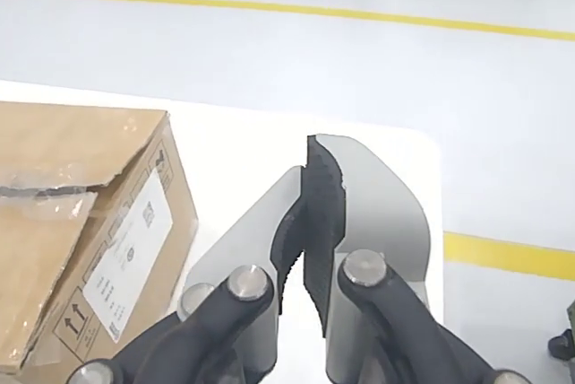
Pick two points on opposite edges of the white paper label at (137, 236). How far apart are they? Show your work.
Real size: about 12.7 cm
Endpoints: (99, 320), (161, 185)
Size in pixels = sqrt((161 - 99)^2 + (320 - 185)^2) = 149 px
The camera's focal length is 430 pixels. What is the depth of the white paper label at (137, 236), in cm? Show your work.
Depth = focal length * real size / size in pixels = 430 * 12.7 / 149 = 36.7 cm
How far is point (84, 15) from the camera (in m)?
2.295
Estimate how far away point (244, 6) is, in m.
2.369
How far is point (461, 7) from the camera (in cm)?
239.5
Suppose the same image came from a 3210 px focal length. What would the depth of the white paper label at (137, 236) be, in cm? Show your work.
Depth = focal length * real size / size in pixels = 3210 * 12.7 / 149 = 273.6 cm
